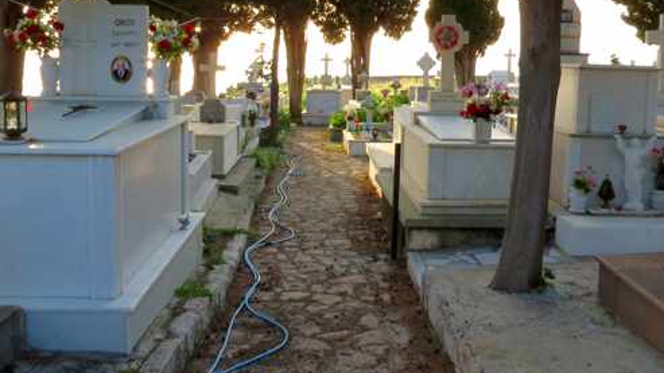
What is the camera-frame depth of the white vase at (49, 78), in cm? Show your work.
Edge pixels: (49, 55), (49, 96)
Real span across the line of sight: about 38.1 cm
Apparent span = 96 - 55 = 41 px
Focal length: about 690 px
Distance from the camera = focal length * real span / apparent span = 690 * 38.1 / 41 = 641.2 cm
